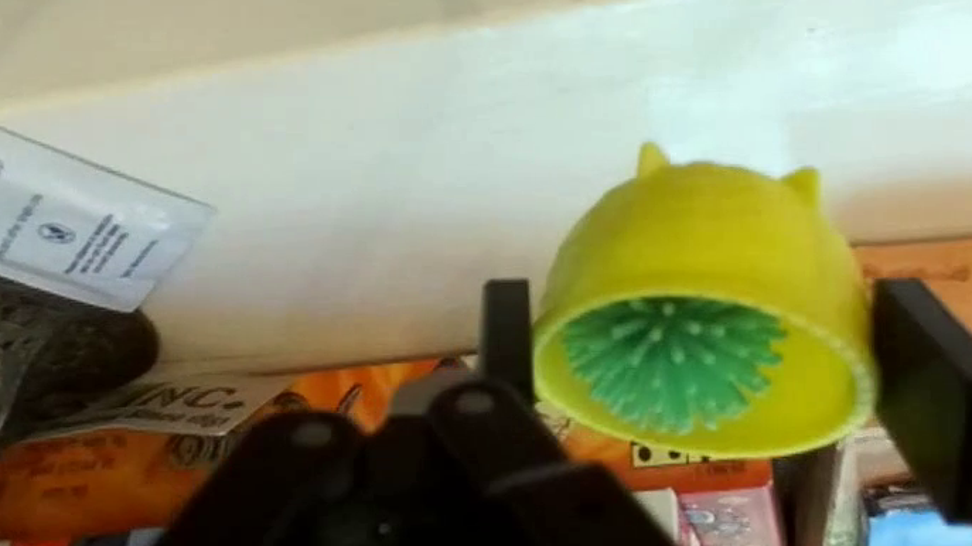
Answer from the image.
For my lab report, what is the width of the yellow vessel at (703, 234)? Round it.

Approx. 5 cm.

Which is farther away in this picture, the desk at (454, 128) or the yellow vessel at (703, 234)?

The desk.

